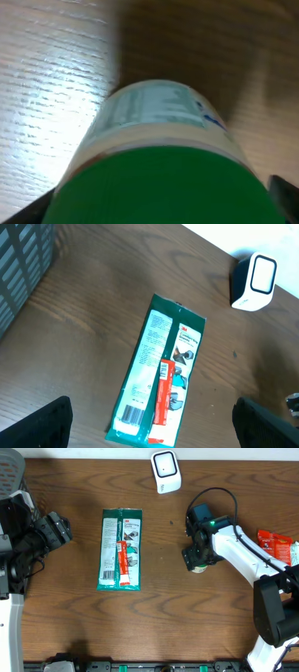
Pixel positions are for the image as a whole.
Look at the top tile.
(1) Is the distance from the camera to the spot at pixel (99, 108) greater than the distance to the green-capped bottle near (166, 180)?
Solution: yes
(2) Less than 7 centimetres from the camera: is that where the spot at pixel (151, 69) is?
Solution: no
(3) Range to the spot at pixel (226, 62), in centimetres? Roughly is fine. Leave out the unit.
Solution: 11
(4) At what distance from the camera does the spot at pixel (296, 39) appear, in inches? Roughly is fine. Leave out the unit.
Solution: 4
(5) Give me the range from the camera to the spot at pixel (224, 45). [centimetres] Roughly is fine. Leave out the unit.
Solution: 11
